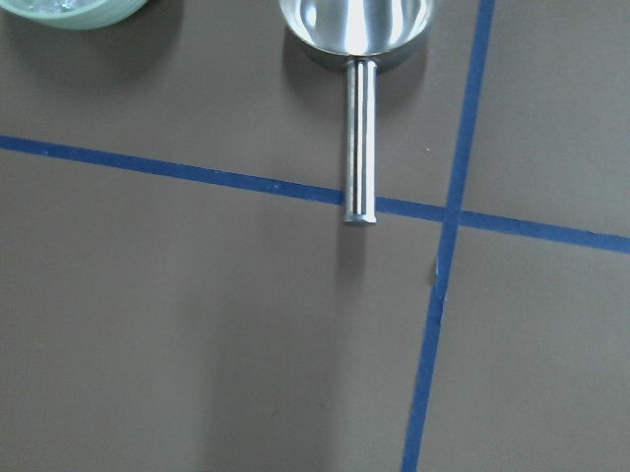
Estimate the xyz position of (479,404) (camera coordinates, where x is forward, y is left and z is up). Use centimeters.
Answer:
(29.4, -10.6, -11.0)

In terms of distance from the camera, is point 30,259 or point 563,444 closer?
point 563,444

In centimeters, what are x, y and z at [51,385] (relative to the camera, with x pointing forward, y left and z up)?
(32.1, 18.7, -10.7)

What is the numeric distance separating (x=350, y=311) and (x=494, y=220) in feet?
0.364

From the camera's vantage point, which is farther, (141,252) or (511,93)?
(141,252)

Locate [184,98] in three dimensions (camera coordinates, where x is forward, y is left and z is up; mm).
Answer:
(319, 92, 95)

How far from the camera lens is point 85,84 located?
0.326m

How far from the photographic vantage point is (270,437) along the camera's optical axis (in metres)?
0.306

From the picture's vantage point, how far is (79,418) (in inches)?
12.55

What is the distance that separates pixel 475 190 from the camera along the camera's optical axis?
29.8 cm

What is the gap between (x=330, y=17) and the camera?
294 millimetres

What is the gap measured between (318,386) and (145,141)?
0.683ft

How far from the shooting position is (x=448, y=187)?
300mm

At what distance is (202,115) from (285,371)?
0.607ft

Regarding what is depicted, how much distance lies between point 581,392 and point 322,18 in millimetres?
291

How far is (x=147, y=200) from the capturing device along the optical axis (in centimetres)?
31.9

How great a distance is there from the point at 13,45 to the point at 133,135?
117 mm

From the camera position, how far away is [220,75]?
0.317m

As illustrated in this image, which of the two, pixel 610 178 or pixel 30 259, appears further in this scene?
pixel 30 259

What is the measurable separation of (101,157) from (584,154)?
12.84 inches

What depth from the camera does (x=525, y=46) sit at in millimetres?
298
